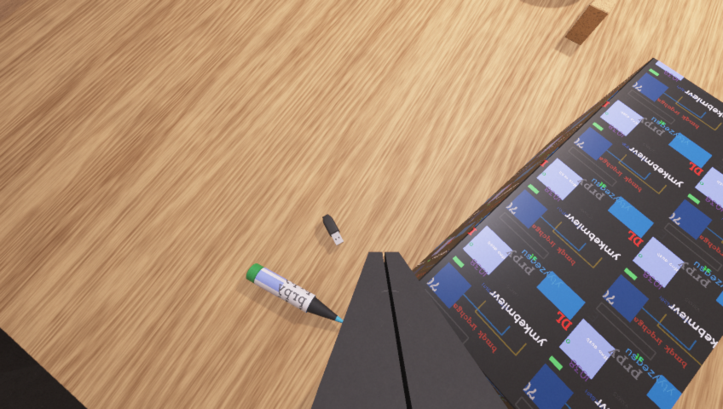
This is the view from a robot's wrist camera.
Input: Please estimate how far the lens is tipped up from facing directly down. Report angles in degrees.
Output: roughly 18°
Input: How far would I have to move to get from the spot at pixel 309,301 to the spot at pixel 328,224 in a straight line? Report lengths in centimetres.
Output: roughly 7.3 cm
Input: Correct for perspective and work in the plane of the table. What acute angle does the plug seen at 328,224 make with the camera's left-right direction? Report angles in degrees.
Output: roughly 61°
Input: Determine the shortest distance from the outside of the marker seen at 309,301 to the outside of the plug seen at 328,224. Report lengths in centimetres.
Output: roughly 5.0 cm
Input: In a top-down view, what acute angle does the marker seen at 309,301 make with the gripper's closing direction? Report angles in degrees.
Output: roughly 27°
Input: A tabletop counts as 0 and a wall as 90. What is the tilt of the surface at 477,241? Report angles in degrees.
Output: roughly 0°
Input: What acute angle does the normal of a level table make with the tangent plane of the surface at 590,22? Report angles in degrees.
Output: roughly 0°
